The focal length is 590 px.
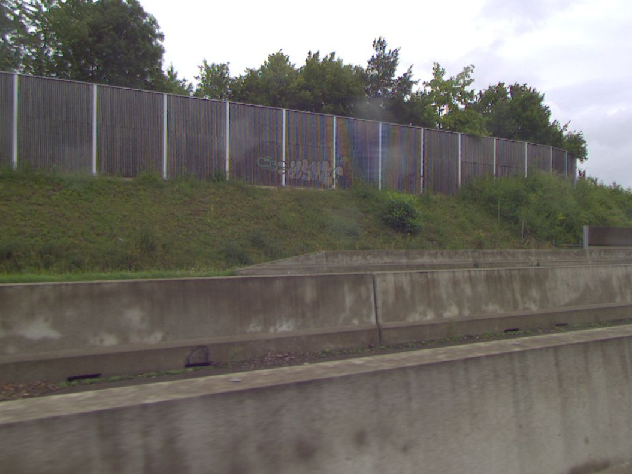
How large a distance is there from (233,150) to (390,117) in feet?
47.7

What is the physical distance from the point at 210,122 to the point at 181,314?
30.6m

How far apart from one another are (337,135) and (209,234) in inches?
576

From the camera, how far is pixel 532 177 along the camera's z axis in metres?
47.4

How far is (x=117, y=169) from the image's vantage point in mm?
32136

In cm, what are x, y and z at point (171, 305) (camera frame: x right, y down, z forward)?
(-150, 68, 606)

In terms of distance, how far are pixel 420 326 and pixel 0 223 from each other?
22554 mm

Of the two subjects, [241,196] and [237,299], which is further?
[241,196]

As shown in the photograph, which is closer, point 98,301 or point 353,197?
point 98,301

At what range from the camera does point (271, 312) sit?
6711 mm

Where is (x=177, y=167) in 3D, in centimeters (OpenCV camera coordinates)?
(-817, -395, 3426)

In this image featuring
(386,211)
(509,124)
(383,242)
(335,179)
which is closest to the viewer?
(383,242)

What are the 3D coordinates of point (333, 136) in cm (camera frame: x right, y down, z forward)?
(119, -659, 4046)

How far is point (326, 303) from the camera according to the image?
7112mm

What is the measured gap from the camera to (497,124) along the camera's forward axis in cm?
5423

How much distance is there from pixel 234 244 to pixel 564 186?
3195 cm

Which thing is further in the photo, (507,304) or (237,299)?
(507,304)

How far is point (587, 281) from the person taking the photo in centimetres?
999

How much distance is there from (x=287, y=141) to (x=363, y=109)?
9.09 metres

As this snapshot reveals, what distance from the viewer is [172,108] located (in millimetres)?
34077

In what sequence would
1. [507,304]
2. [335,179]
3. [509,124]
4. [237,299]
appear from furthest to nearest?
1. [509,124]
2. [335,179]
3. [507,304]
4. [237,299]

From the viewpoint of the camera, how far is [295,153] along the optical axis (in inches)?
1523

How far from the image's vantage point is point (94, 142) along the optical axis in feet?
104
